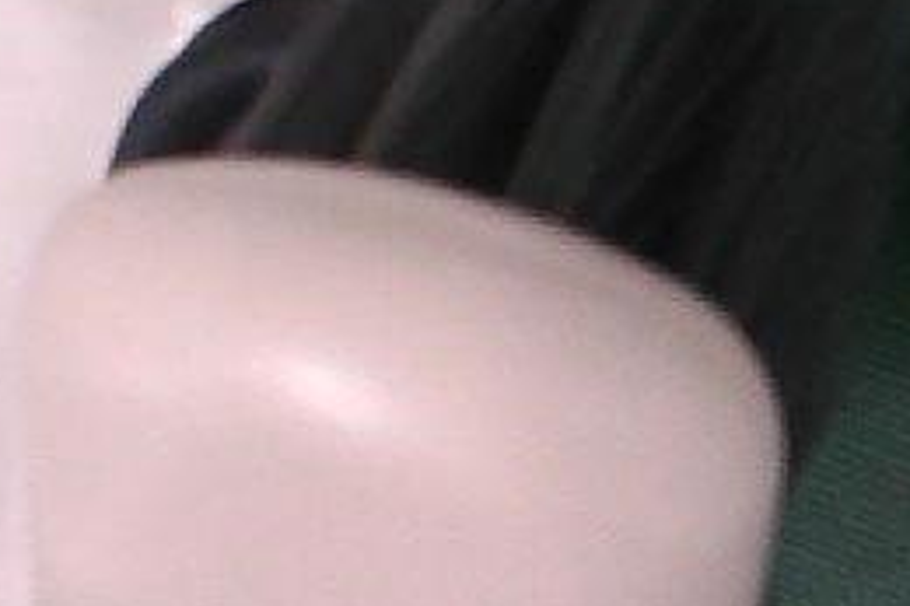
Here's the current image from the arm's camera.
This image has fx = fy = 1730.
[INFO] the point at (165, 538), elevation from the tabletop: 6.5cm.
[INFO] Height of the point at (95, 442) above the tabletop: 6.3cm.
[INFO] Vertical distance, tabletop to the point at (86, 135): 0.0cm.
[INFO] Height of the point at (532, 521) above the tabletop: 6.5cm.
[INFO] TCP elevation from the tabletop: 4.5cm.
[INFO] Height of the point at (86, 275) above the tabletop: 6.0cm.
